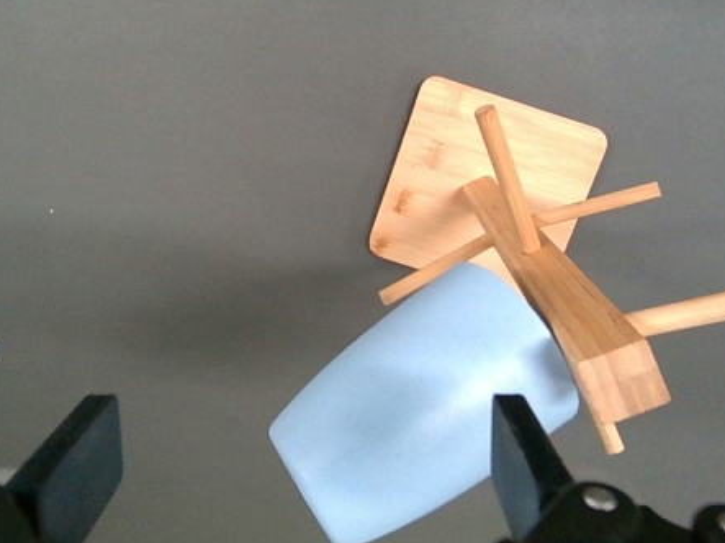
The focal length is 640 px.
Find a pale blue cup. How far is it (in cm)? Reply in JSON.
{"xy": [383, 437], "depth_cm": 22.7}
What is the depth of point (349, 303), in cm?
56.9
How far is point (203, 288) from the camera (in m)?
0.576
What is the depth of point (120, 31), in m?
0.542
